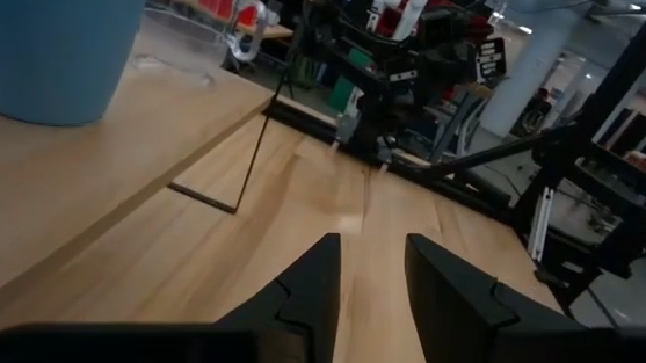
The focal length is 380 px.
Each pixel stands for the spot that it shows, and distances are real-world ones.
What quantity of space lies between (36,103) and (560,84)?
18.220 feet

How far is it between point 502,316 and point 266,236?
0.382 m

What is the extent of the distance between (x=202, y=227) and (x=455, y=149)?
250.2cm

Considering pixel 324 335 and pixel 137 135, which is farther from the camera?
pixel 137 135

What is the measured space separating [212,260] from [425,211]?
42.3cm

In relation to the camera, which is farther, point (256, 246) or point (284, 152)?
point (284, 152)

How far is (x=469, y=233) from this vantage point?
661 millimetres

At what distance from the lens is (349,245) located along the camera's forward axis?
1.574 feet

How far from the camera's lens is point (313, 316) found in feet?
0.201

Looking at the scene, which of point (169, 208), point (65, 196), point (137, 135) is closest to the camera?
point (65, 196)

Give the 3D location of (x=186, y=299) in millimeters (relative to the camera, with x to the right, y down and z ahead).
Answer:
(-113, 98, 314)

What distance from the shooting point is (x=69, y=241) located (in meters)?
0.135

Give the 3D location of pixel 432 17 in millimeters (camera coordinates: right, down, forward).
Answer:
(173, -258, 587)

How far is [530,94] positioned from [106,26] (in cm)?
545.2

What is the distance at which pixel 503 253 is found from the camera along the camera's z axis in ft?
2.118

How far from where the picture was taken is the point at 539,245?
68.8cm

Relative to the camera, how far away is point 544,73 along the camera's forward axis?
461.3cm

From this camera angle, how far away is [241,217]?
0.441 metres

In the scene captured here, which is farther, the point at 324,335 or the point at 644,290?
the point at 644,290

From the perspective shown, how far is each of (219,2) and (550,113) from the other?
17.806 ft

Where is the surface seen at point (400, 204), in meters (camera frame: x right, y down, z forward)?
(0.137, 0.041, 0.653)

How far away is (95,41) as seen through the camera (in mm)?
174

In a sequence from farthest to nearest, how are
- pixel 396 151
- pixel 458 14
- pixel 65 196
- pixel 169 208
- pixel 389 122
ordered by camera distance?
pixel 396 151 → pixel 389 122 → pixel 458 14 → pixel 169 208 → pixel 65 196
